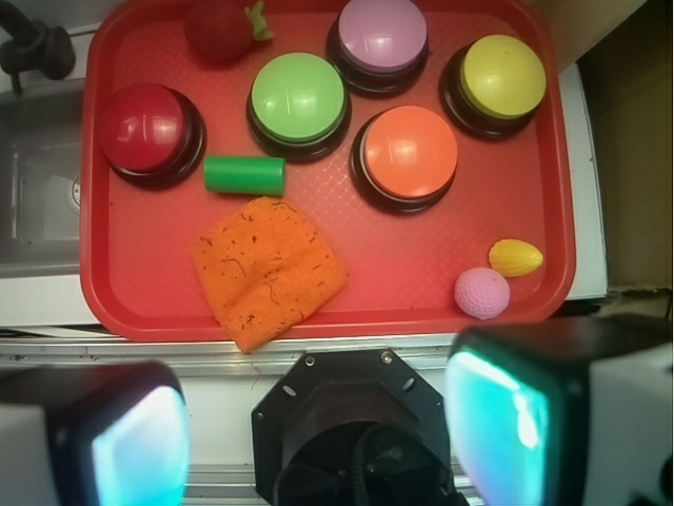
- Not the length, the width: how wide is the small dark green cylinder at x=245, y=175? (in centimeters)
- Around 2.9 cm.
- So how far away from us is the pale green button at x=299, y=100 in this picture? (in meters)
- Around 0.260 m.
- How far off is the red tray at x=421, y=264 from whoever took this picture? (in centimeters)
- Around 29.2 cm.
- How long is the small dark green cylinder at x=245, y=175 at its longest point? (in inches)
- Around 2.5 in.
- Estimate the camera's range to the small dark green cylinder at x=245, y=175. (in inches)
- Around 10.3 in.
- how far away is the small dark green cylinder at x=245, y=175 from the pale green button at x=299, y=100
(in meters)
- Around 0.070 m.
